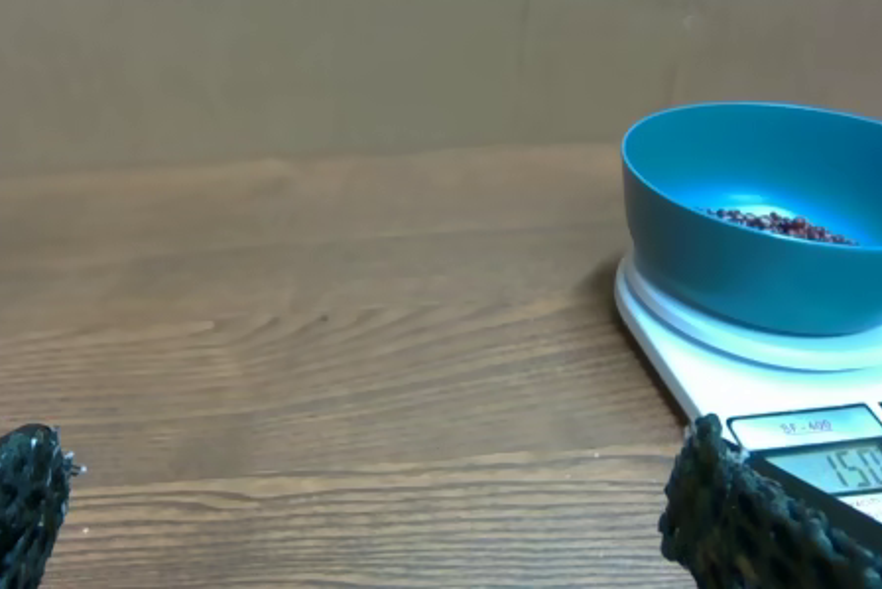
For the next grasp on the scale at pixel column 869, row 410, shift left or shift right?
right
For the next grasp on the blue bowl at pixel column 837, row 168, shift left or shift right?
right
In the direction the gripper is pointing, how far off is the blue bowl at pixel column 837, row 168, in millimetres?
284 millimetres
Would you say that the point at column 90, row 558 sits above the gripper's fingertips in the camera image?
no
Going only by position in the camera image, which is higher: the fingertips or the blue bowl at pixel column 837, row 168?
the blue bowl at pixel column 837, row 168
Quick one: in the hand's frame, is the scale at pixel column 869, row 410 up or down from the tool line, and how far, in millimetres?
125 millimetres down
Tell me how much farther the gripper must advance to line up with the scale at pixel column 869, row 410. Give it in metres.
0.153 metres
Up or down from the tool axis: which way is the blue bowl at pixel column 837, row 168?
down
